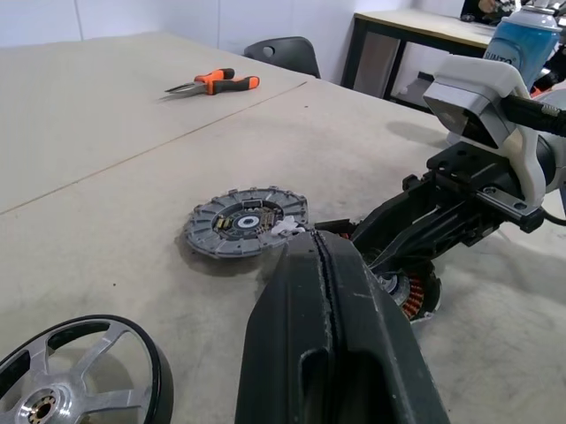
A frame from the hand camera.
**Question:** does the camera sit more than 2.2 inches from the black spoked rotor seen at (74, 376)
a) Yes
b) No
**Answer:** a

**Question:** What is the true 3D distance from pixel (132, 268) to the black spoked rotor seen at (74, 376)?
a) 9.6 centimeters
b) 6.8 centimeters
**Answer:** a

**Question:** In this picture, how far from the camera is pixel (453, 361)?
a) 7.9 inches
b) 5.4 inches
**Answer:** a

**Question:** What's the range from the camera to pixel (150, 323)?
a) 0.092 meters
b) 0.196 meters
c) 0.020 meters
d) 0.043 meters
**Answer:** b

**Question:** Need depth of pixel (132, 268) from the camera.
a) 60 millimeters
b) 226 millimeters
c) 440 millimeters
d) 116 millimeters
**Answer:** b

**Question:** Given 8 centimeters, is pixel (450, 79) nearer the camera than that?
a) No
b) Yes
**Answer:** a

